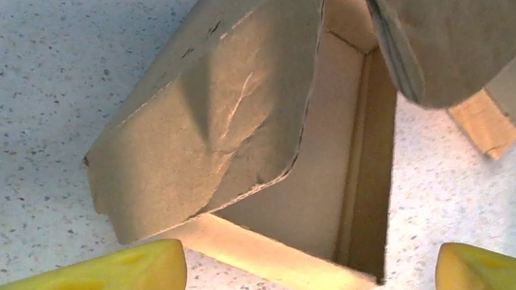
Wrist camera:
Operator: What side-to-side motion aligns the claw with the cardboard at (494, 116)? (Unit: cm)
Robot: right: 20.2
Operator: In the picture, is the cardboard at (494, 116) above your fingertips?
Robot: yes
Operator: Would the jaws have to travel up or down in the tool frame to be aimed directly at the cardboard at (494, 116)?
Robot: down
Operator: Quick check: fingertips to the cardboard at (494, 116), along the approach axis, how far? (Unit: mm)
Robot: 311
